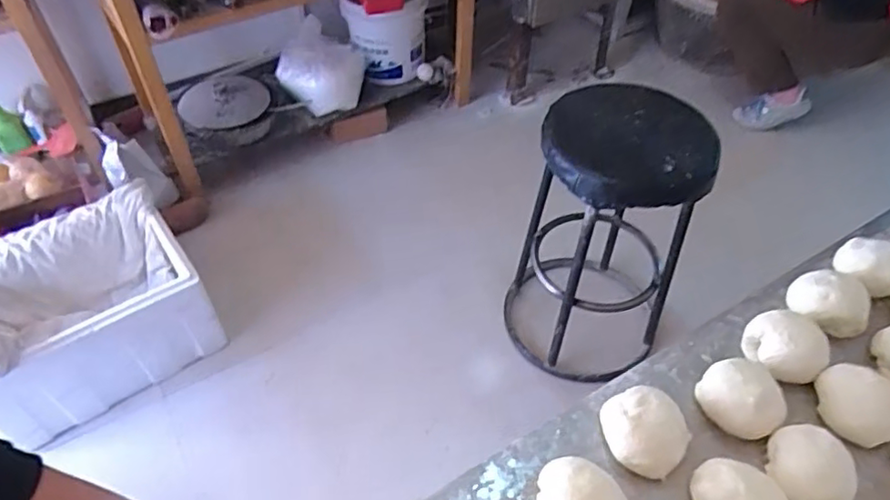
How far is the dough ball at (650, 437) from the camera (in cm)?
49.8
